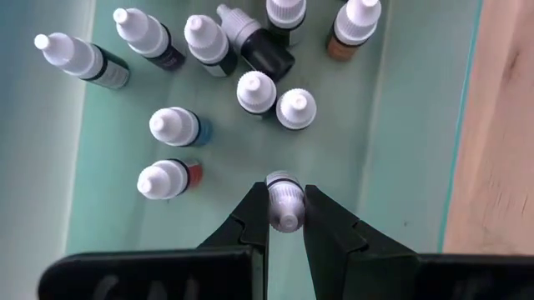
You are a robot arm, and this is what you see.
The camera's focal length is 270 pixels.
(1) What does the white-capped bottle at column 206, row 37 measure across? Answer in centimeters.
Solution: approximately 1.6 cm
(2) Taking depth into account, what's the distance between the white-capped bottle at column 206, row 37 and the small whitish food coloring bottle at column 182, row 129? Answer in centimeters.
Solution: approximately 4.0 cm
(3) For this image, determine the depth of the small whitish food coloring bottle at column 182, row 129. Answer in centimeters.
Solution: approximately 11.7 cm
